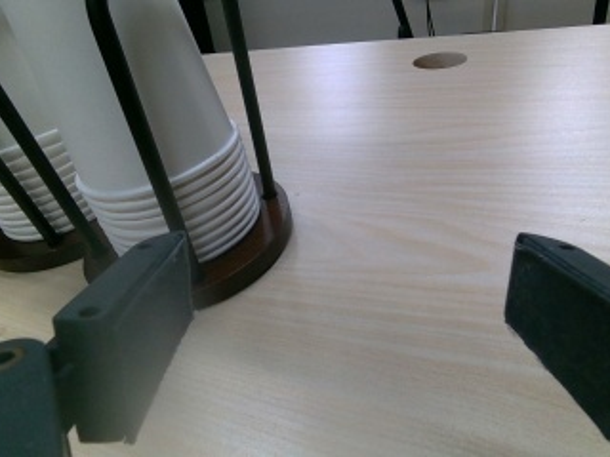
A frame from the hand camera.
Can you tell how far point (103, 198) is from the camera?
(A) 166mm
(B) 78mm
A
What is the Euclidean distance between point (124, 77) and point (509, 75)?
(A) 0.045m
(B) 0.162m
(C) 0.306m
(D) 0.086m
C
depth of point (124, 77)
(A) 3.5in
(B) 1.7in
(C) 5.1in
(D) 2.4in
C
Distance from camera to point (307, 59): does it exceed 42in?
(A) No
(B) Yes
A
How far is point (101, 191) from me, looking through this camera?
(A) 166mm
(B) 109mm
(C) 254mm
A
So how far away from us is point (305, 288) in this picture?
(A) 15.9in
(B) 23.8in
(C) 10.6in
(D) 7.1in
D
